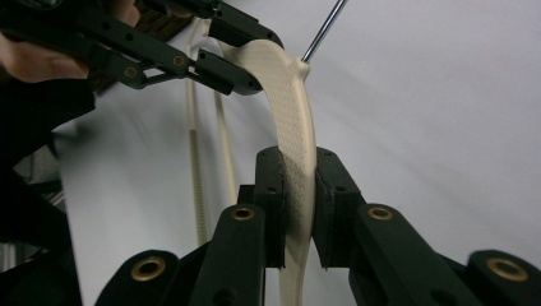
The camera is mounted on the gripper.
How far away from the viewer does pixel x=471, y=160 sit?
14.9cm

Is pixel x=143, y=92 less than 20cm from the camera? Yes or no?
No

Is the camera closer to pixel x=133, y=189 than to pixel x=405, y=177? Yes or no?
No

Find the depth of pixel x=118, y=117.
28.4cm

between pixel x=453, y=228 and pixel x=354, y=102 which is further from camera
Pixel x=354, y=102

